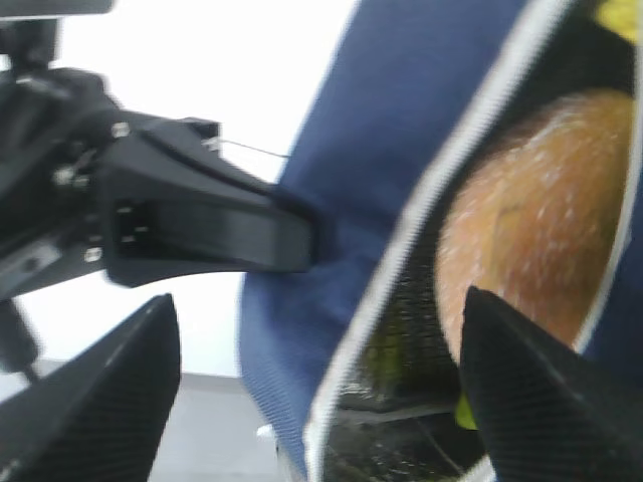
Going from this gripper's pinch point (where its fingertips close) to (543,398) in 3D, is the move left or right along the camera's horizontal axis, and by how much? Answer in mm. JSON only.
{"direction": "right", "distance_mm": 37}

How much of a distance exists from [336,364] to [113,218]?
96mm

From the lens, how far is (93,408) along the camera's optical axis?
0.257 ft

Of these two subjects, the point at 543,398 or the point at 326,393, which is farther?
the point at 326,393

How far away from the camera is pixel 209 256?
0.19 m

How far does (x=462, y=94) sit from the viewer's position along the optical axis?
0.471 ft

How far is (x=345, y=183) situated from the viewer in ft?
0.55

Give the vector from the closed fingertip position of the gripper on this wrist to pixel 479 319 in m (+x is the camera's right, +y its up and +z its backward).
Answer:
(0.035, 0.004, 0.014)

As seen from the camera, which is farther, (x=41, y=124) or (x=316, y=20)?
(x=316, y=20)

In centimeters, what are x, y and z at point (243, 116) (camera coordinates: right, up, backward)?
(-11.6, 15.4, -71.6)

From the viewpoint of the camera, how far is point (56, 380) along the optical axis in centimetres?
8.1

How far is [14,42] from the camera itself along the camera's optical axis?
185 mm

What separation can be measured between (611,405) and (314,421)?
4.79 inches

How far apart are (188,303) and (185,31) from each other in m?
0.46

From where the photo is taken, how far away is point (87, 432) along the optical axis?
0.08m

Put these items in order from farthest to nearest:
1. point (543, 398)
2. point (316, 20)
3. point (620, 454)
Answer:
point (316, 20), point (543, 398), point (620, 454)

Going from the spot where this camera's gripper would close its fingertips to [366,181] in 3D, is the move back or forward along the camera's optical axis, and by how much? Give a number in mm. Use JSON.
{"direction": "forward", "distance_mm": 43}

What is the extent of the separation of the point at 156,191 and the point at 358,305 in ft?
0.27

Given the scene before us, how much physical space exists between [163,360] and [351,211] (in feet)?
0.28

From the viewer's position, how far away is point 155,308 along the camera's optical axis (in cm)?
10.5

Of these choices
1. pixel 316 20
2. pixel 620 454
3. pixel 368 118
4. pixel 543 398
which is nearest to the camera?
pixel 620 454

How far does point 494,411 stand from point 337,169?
0.09 meters

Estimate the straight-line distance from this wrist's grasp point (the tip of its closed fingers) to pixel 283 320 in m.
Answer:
0.07

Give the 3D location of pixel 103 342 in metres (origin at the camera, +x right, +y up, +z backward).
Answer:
(-0.041, -0.022, -0.092)

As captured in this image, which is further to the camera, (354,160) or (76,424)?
(354,160)

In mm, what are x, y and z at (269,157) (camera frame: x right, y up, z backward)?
(-82, 100, -748)

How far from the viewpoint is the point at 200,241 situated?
0.613 ft
